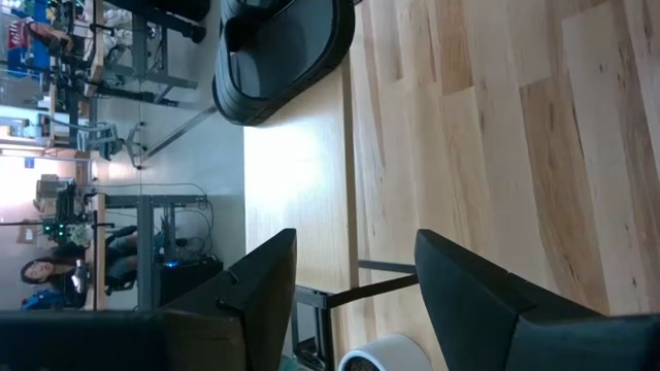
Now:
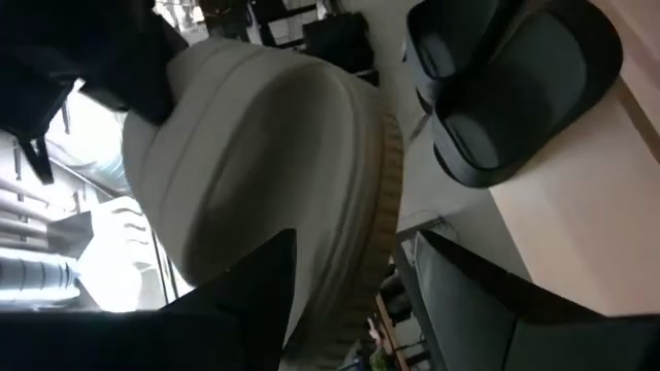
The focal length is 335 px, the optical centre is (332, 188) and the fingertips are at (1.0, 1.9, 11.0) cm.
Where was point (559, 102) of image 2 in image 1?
[311, 55]
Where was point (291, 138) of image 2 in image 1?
out of view
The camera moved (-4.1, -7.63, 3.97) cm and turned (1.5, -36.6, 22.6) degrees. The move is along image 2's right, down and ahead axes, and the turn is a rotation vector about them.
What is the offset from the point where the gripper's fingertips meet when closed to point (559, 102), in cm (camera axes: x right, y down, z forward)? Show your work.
In image 1: (311, 55)
Lens distortion: small
Without the rotation = (311, 55) rotated by (-1.5, 36.6, -22.6) degrees = (481, 24)
Parallax in x = 481 − 559 = -78 px
Pixels from centre = 481 − 332 = 149 px
Depth = (focal length × move right − pixels from centre × move ahead) / parallax = (335 × (-4.1) − 149 × 3.97) / (-78) = (-1373.5 − 591.53) / (-78) = -1965.03 / (-78) = 25.2 cm
Right of the camera ≈ 17.4 cm
Down from the camera ≈ -6.5 cm
From the fingertips = (right, down, depth) − fingertips = (17.4, -6.5, 25.2) − (1.0, 1.9, 11.0) = (16.4, -8.4, 14.2) cm
Would closing now pinch that exact spot? no
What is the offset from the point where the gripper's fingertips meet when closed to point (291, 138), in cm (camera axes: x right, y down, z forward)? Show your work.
In image 1: out of view, so can't triangulate
Depth ≈ 13.4 cm
Right of the camera = (x − centre x) × depth / focal length = (291 − 332) × 13.4 / 335 = -1.6 cm
Down from the camera = (y − centre y) × depth / focal length = (138 − 188) × 13.4 / 335 = -2.0 cm
From the fingertips = (right, down, depth) − fingertips = (-1.6, -2.0, 13.4) − (1.0, 1.9, 11.0) = (-2.6, -3.9, 2.4) cm
Would closing now pinch that exact spot? no
